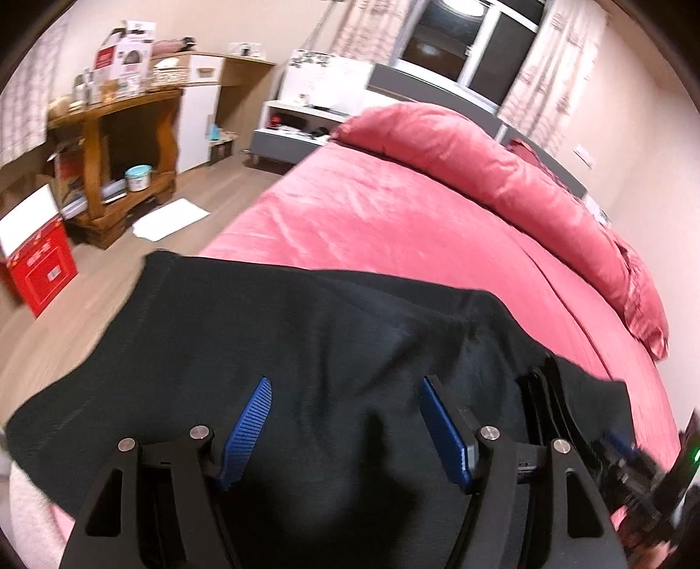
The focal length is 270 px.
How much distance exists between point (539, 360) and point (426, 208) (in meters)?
0.33

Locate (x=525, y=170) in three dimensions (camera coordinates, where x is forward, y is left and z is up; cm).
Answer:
(57.3, -51.9, 38.4)

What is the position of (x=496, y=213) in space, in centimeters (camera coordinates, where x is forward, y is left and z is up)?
(63.3, -42.3, 25.3)

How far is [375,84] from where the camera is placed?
4.227 feet

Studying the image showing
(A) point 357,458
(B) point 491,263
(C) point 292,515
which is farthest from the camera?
(B) point 491,263

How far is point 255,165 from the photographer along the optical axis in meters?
1.54

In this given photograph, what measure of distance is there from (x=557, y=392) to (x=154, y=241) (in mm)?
1171

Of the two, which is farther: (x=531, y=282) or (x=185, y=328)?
(x=531, y=282)

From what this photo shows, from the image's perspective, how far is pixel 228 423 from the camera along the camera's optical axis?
7.6 cm

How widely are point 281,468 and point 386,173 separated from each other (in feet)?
1.89

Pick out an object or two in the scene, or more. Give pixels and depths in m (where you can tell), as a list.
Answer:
- rolled pink duvet (503,175): 0.557 m
- red box (40,263)
- nightstand (298,131): 1.416 m
- pink bed (394,219): 0.371 m
- wooden table (127,145)

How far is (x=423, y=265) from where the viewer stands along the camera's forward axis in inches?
11.94

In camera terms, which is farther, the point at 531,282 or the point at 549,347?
the point at 531,282

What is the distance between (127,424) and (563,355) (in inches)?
17.88

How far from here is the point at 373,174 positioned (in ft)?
1.66

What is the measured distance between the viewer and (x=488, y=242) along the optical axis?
17.09 inches

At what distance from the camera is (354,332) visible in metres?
0.18

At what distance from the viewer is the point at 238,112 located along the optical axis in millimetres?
1545
